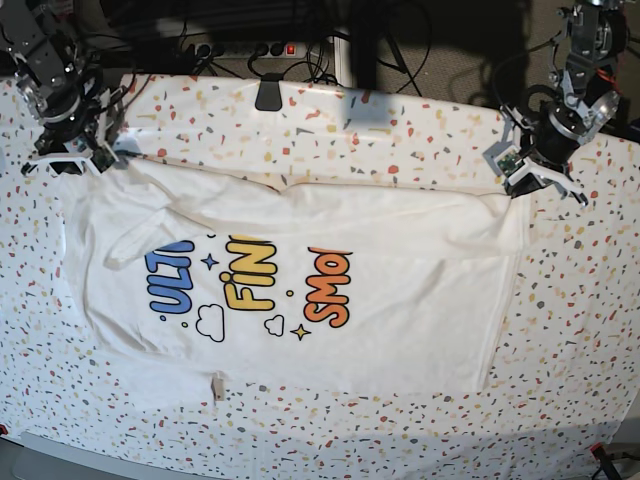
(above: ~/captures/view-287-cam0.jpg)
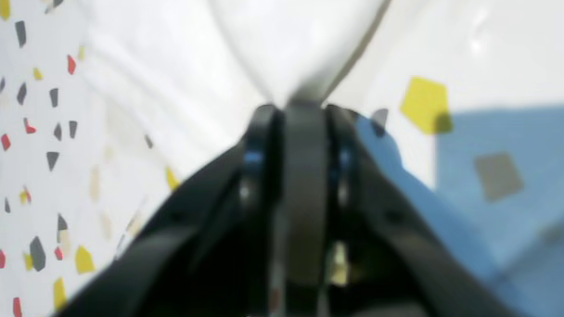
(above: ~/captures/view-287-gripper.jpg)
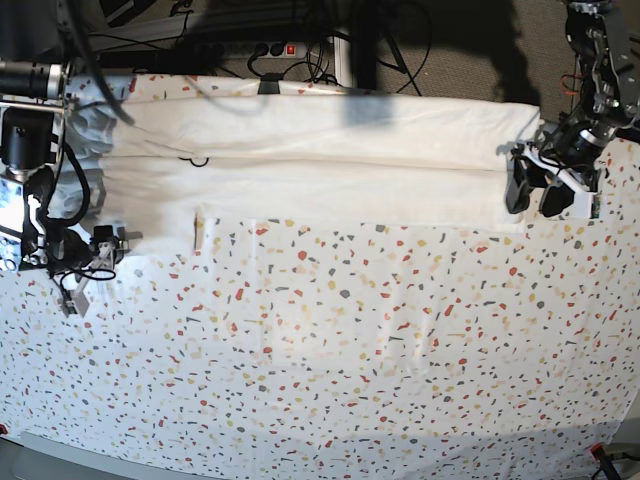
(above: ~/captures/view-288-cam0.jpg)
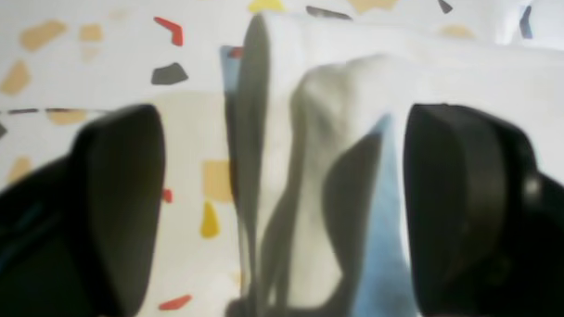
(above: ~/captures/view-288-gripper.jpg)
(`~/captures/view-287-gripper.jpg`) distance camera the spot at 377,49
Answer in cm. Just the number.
11.4

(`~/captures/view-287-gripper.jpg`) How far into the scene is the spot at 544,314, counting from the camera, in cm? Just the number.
9.2

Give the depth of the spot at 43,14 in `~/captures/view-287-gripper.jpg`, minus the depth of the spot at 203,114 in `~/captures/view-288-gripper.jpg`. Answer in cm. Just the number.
4.8

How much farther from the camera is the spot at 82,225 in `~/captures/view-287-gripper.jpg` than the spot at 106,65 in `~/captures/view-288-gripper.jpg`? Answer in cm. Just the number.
4.0

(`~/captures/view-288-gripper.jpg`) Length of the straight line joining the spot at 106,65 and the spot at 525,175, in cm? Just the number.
12.0

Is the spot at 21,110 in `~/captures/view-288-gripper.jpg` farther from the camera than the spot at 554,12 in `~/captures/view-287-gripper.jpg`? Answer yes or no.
Yes.

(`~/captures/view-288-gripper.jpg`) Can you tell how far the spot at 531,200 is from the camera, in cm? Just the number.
7.2

